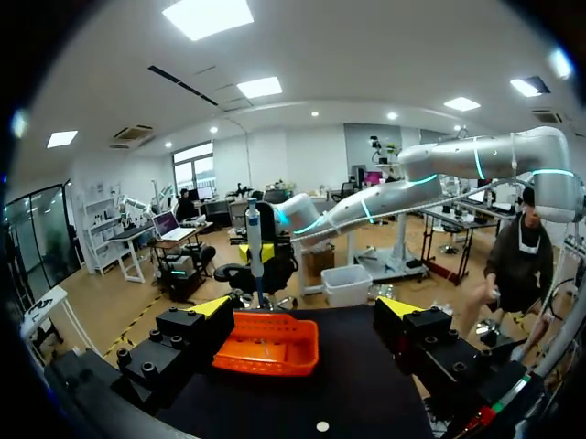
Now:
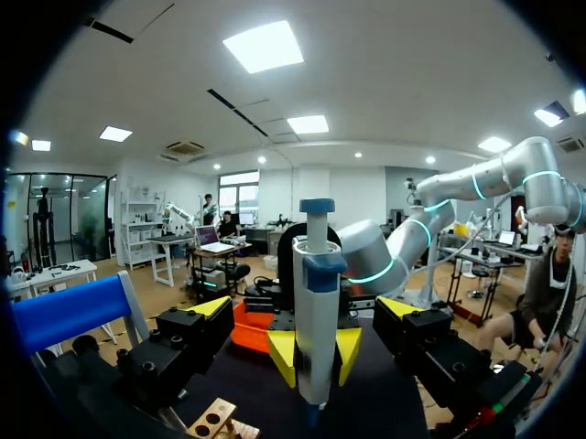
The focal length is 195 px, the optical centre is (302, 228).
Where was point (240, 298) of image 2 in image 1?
[211, 282]
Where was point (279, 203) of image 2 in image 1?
[237, 171]
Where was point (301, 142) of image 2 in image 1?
[253, 106]
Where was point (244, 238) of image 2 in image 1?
[204, 217]
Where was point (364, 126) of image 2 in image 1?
[321, 85]
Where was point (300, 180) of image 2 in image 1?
[256, 145]
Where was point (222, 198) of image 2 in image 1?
[177, 175]
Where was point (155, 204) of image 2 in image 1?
[112, 198]
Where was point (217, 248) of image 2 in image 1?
[178, 234]
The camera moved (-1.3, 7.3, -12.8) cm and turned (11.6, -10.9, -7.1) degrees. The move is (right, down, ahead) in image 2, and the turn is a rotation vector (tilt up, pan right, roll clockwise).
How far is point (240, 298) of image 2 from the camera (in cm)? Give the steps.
In image 1: (211, 282)
Lens distortion: too large to triangulate
Depth ~ 242.5 cm
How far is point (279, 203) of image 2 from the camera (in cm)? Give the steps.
In image 1: (237, 171)
Lens distortion: small
Corrected for the turn = (237, 171) rotated by (-11.6, 10.9, 7.1) degrees = (282, 209)
Disparity in y = 209 - 203 = 6 px, too small to triangulate
Depth ~ 550.6 cm
